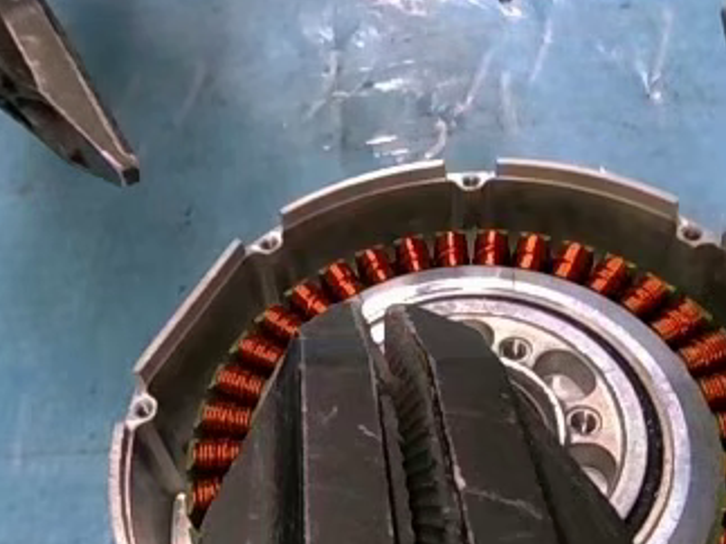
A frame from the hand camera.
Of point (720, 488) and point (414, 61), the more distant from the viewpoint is point (414, 61).
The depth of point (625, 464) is 4.6 inches.
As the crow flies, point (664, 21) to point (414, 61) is 2.6 inches.
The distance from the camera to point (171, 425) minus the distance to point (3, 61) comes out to -1.1 inches.
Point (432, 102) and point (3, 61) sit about 4.3 inches from each other.
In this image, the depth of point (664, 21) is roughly 9.5 inches.
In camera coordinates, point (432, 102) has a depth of 9.0 inches.
